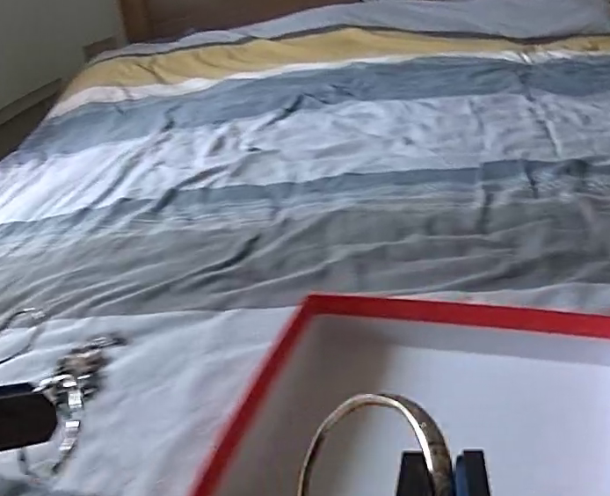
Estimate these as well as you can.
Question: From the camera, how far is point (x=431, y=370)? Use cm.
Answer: 31.6 centimeters.

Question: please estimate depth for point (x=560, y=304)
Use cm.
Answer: 33.3 centimeters.

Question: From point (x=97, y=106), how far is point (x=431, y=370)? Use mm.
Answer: 1350 millimeters.

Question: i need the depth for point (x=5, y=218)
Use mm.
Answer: 828 millimeters.

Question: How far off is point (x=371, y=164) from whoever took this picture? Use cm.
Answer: 65.3 centimeters.

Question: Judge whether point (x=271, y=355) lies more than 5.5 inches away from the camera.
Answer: Yep.

